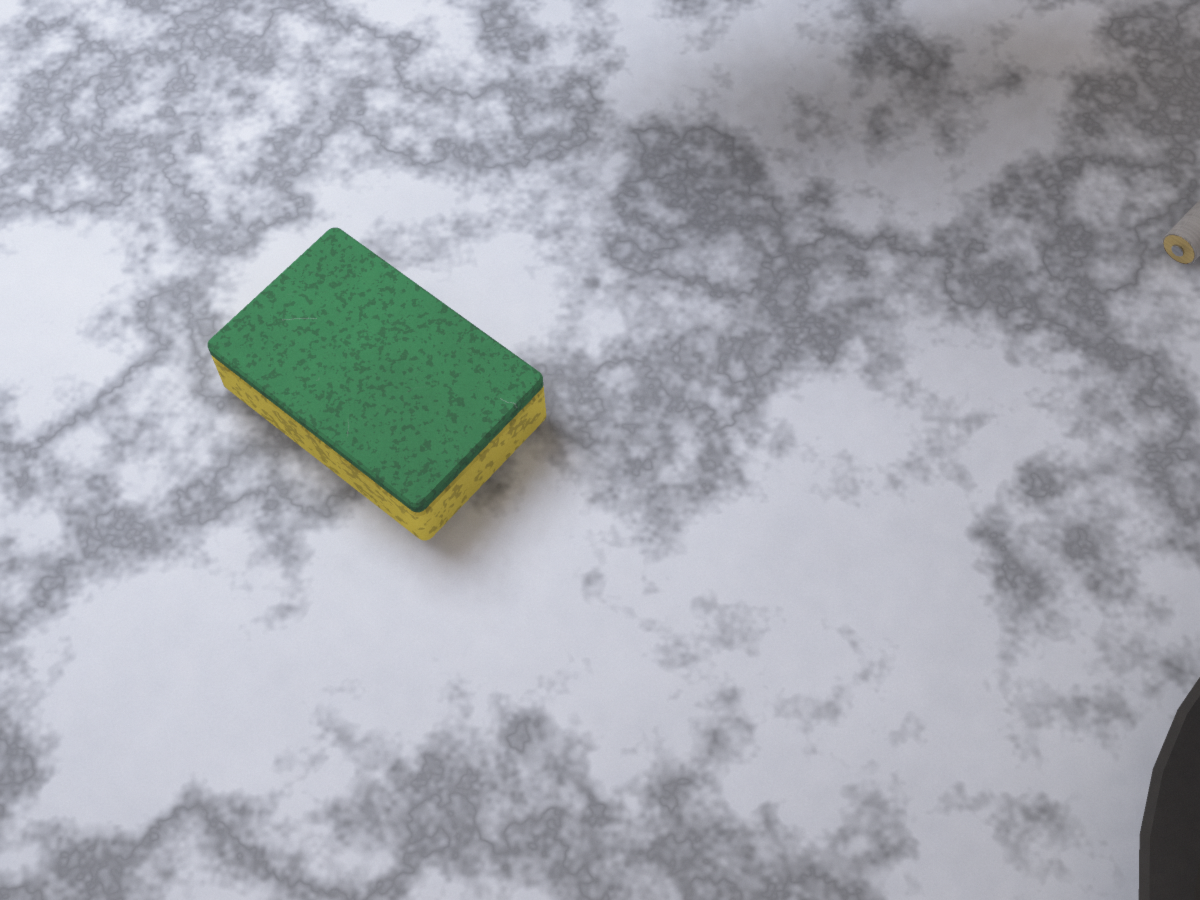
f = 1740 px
Q1. I want to know how far the sponge at (380, 381) is from the camera. Use centimetres. Answer in JSON.
A1. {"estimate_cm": 59.8}

Q2. I want to know how far pixel (462, 328) is from the camera. Use centimetres. Answer in JSON.
A2. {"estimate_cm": 60.8}

Q3. I want to know how far pixel (387, 289) is from the camera. Use centimetres. Answer in JSON.
A3. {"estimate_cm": 61.6}

Q4. I want to know how far pixel (807, 120) is from the camera. Use centimetres. Answer in JSON.
A4. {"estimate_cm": 68.4}

Q5. I want to know how far pixel (46, 551) is from the camera. Use centimetres. Answer in JSON.
A5. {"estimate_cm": 60.3}

